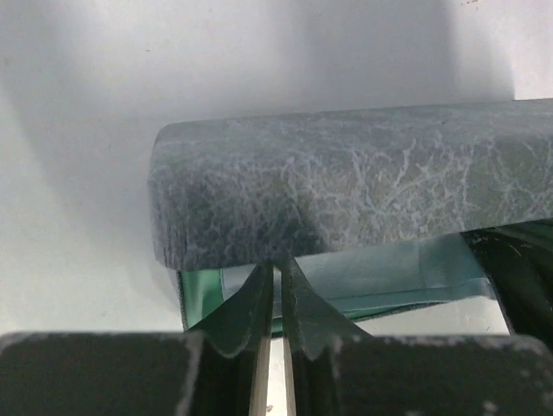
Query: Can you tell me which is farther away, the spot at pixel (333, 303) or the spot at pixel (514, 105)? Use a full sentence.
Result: Comparing how far the spot at pixel (333, 303) and the spot at pixel (514, 105) are from the camera, the farther is the spot at pixel (333, 303).
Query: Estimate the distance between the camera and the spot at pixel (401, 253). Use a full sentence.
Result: Looking through the camera, the spot at pixel (401, 253) is about 16cm away.
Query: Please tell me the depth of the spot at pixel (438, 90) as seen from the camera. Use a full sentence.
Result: The picture puts the spot at pixel (438, 90) at a depth of 16cm.
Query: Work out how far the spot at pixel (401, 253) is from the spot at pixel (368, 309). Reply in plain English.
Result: Straight-line distance, the spot at pixel (401, 253) to the spot at pixel (368, 309): 3cm.
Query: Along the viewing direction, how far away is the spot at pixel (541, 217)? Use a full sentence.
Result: The spot at pixel (541, 217) appears at a camera distance of 8cm.
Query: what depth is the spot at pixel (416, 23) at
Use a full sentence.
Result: Measured from the camera, the spot at pixel (416, 23) is 15cm away.
